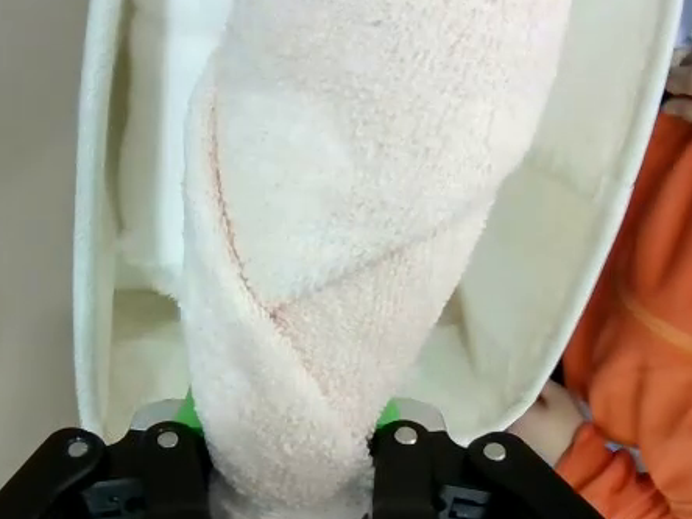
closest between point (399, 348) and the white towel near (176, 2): point (399, 348)
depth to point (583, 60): 0.24 meters
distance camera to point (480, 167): 0.10 meters
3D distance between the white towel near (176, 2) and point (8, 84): 0.09 meters
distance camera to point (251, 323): 0.10 meters
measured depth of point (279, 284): 0.10 meters
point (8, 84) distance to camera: 0.23 meters
